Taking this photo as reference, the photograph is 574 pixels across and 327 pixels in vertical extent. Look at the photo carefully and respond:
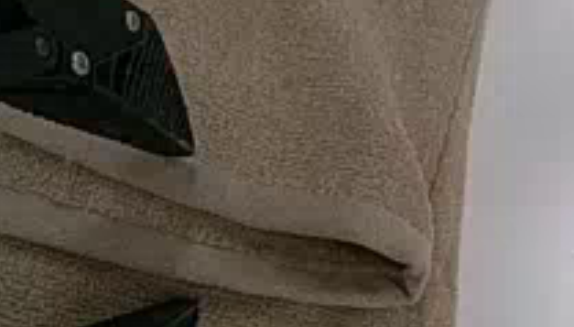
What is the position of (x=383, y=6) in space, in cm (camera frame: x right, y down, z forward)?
(4.5, -7.2, 27.9)

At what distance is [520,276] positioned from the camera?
0.24 meters

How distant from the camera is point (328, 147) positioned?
22.7cm

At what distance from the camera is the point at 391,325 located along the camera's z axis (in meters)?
0.21

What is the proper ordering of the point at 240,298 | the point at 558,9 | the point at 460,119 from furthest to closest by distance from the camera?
the point at 558,9
the point at 460,119
the point at 240,298

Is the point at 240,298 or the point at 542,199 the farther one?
the point at 542,199

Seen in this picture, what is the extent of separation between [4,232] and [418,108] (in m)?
0.16

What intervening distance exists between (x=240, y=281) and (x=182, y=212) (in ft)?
0.10

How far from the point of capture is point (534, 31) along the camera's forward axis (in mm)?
323

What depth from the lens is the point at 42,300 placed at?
0.20 meters

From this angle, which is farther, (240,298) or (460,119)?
(460,119)

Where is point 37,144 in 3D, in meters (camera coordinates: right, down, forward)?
(-0.079, -0.005, 0.214)

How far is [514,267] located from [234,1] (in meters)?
0.16

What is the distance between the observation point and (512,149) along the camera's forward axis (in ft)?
0.91

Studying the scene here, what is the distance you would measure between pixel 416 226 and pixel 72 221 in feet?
0.38

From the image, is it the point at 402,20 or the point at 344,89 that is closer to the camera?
the point at 344,89

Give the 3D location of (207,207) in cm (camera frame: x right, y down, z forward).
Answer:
(-2.7, 1.6, 21.8)

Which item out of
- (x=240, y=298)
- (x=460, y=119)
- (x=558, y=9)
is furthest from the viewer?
(x=558, y=9)

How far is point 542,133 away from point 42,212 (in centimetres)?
22.3

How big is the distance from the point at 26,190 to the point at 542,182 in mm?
214

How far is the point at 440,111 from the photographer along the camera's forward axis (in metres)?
0.26

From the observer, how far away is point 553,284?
246mm

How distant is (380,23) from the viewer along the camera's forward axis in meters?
0.27
